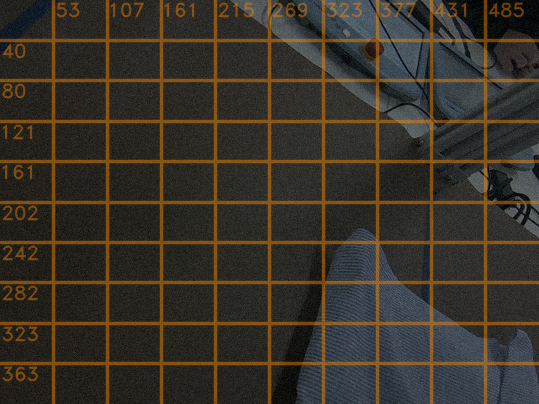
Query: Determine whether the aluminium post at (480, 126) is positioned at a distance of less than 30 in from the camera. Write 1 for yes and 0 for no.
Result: 1
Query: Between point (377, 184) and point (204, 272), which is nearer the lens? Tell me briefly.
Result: Point (204, 272) is in front.
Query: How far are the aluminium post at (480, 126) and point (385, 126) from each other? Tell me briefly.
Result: About 3.8 in, straight-line.
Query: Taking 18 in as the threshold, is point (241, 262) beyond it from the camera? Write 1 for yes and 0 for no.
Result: 0
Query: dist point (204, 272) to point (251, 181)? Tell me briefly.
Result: 3.4 in
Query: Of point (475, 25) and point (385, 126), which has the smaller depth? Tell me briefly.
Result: Looks like point (385, 126).
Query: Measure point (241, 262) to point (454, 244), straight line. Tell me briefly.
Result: ~10.7 in
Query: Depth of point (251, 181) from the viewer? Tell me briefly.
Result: It's roughly 12.5 in from the lens.
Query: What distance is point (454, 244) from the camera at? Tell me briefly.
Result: Roughly 17.1 in.
